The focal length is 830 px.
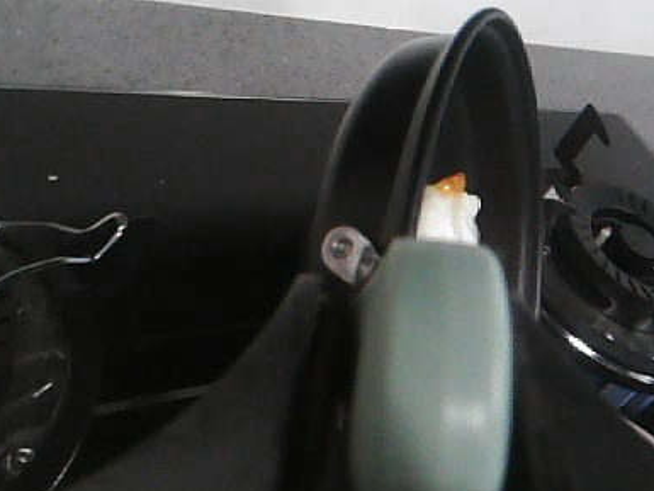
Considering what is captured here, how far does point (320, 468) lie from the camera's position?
0.101 m

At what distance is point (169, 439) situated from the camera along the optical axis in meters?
0.081

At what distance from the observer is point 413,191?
6.39 inches

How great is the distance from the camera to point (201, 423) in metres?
0.084

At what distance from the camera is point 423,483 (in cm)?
8.9

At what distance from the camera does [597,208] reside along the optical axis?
0.557m

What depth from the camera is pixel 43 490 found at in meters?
0.331

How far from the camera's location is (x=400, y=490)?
0.296ft

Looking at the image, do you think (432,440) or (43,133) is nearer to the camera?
(432,440)

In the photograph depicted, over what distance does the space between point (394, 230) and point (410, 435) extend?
7.3cm

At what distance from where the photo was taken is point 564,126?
2.274ft

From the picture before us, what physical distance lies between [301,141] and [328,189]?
0.380 m

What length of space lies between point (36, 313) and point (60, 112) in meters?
0.152

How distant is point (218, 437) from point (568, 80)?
29.23 inches

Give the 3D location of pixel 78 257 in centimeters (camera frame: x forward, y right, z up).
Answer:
(40.8, -11.5, -0.4)

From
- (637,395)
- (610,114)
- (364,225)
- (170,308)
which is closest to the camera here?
(364,225)

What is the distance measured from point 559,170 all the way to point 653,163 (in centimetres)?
16.1

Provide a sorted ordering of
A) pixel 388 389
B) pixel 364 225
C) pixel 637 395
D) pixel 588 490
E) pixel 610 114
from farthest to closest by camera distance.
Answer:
pixel 610 114
pixel 637 395
pixel 364 225
pixel 388 389
pixel 588 490

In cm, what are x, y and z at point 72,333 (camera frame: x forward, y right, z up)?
(37.4, -10.6, -3.6)

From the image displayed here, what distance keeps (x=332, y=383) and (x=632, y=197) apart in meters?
0.527

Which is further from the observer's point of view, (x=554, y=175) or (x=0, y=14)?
(x=554, y=175)

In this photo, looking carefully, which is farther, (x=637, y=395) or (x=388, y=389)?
(x=637, y=395)

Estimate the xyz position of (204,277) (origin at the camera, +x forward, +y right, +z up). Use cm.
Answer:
(43.4, -6.1, -1.6)
